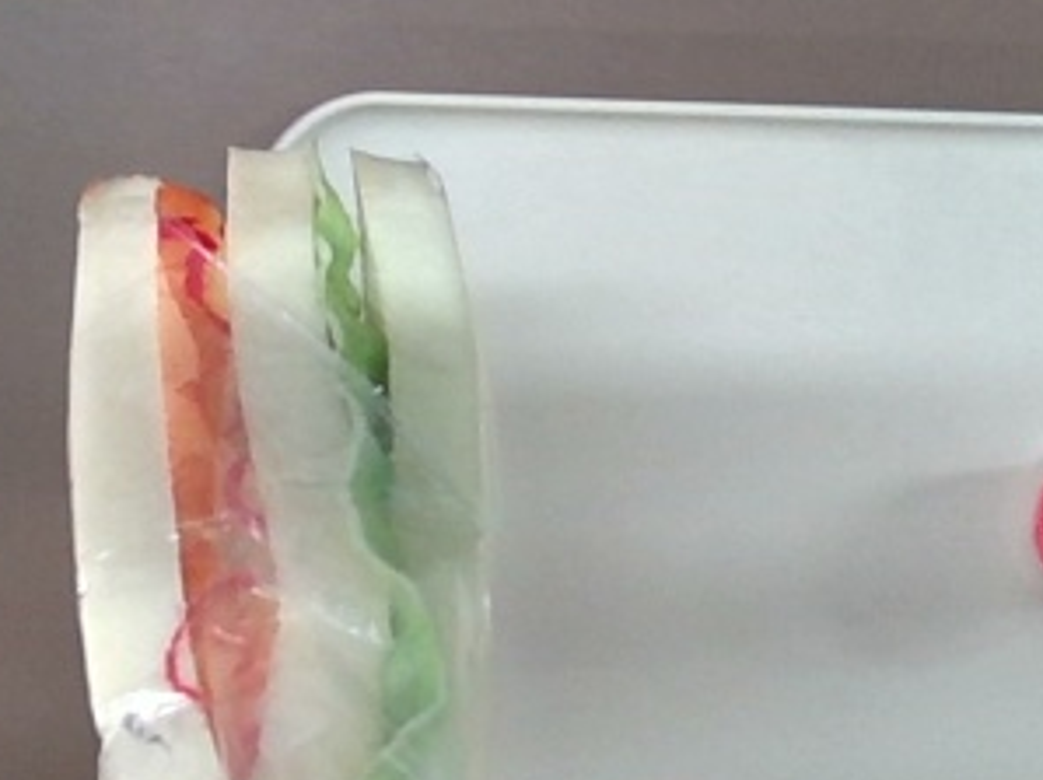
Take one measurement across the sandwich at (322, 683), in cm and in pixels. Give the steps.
Real span ≈ 4.2 cm
Edges: (87, 689), (486, 680)
Span in the image = √((486 − 87)² + (689 − 680)²) = 399 px
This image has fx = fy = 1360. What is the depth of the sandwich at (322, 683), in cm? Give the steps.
Distance = focal length × real span / span in the image = 1360 × 4.2 / 399 = 14.3 cm
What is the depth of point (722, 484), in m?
0.397
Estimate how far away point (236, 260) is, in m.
0.172
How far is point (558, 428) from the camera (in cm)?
39.3
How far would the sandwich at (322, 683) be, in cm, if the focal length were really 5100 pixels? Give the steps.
Distance = focal length × real span / span in the image = 5100 × 4.2 / 399 = 53.7 cm
